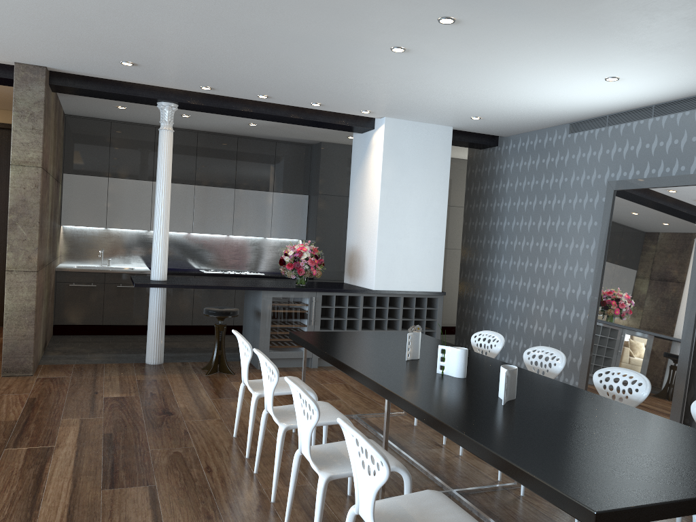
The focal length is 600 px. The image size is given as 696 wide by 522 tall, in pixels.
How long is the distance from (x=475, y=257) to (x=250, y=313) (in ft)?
10.7

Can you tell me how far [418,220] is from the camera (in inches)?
291

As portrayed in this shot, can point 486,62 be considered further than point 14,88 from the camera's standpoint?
No

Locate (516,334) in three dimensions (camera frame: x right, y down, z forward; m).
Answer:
(2.11, 0.92, 7.54)

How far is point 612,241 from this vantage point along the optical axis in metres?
6.10

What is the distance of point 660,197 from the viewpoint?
18.5ft

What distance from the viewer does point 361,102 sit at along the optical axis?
6482mm

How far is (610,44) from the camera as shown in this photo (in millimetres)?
4207

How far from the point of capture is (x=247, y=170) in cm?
925

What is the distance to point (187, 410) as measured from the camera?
16.7 feet

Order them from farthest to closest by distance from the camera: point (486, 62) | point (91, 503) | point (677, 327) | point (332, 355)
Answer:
point (677, 327), point (486, 62), point (332, 355), point (91, 503)

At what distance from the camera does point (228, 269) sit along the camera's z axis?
30.8 ft

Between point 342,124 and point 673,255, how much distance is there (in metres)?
3.85

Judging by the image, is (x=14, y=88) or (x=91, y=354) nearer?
(x=14, y=88)

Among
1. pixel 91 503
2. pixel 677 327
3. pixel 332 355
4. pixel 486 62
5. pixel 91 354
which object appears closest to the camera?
pixel 91 503

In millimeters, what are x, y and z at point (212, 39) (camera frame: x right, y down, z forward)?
(-1046, -1707, 4649)

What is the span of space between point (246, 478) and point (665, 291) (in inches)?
159

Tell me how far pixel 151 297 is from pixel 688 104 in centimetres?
577

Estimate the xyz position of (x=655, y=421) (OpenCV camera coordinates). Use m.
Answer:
(1.50, 0.79, 2.95)

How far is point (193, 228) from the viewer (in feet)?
29.5

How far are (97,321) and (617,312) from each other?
6.47m

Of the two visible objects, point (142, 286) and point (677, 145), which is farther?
point (142, 286)

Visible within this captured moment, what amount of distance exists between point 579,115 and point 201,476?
205 inches
